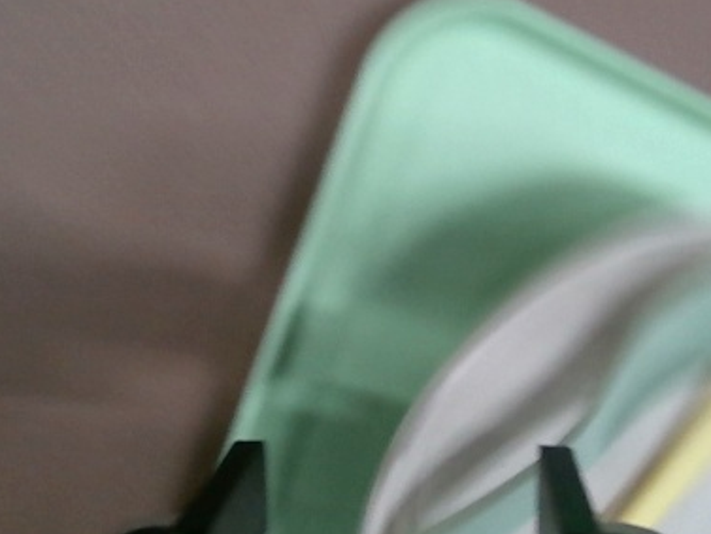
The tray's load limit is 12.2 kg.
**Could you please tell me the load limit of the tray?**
12.2 kg

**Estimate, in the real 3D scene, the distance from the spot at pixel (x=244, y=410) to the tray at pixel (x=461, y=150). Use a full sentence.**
The Euclidean distance from the spot at pixel (x=244, y=410) to the tray at pixel (x=461, y=150) measures 9.4 cm.

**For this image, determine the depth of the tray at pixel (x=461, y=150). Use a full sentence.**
The z-distance from the camera to the tray at pixel (x=461, y=150) is 20.4 cm.

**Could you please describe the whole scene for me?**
A green tray with raised edges rests on a plain brownish surface. On it, at the lower right, is a pale, curved item with a light teal band, and a yellow object is partly visible at the right edge. The picture is blurry, and two dark gripper tips show at the bottom.

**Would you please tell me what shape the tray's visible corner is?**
The tray's visible corner is rounded.

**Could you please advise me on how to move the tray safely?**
Please keep it level and move it slowly so that nothing on it slides off.

